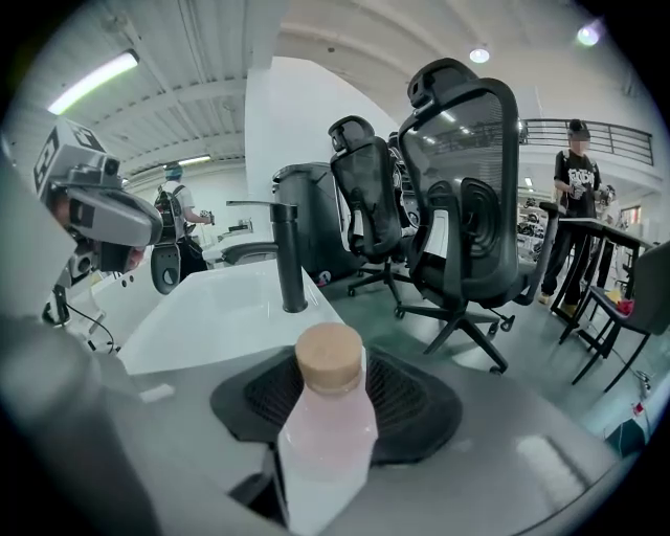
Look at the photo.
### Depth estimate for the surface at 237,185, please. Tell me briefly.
I'd say 3.56 m.

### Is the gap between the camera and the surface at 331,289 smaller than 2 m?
yep

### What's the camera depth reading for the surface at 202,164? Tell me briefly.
Roughly 2.95 m from the viewpoint.

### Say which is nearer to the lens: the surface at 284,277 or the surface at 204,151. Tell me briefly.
The surface at 284,277.

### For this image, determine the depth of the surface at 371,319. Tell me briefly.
The depth is 0.96 m.

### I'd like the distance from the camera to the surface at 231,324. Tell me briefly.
Estimated at 0.25 m.

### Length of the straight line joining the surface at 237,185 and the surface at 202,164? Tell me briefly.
roughly 1.13 m

